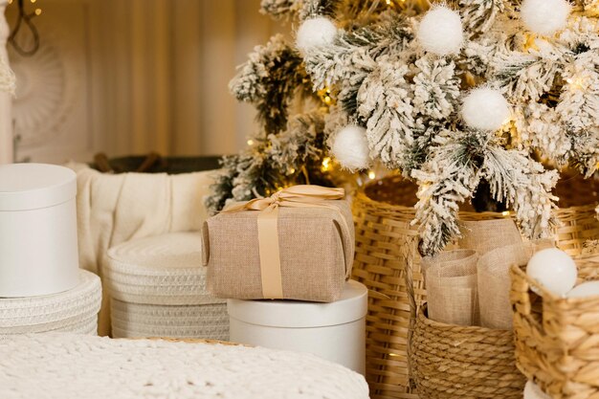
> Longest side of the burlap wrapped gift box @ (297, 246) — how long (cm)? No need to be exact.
23 cm.
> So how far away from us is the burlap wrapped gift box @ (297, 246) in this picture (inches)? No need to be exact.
81 in.
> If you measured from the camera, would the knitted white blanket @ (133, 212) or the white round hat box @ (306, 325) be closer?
The white round hat box.
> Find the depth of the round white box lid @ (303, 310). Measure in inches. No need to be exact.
82 in.
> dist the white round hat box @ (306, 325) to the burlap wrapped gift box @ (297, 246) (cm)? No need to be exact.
13 cm.
